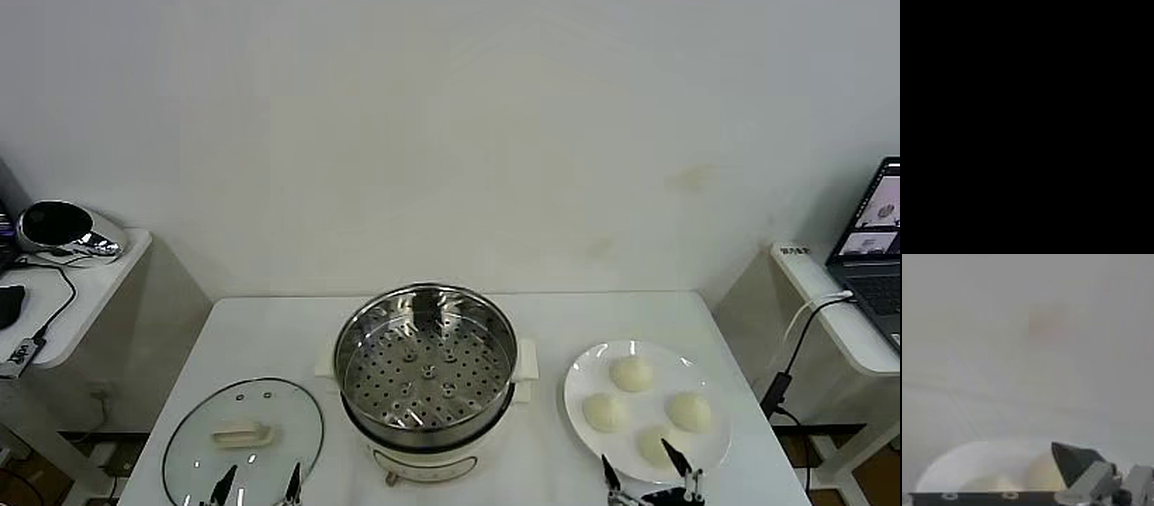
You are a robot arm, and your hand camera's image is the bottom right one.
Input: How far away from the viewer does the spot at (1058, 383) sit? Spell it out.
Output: seventy centimetres
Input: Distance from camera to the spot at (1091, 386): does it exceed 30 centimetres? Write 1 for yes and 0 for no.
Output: 1
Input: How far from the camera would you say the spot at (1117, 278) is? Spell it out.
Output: sixty-five centimetres
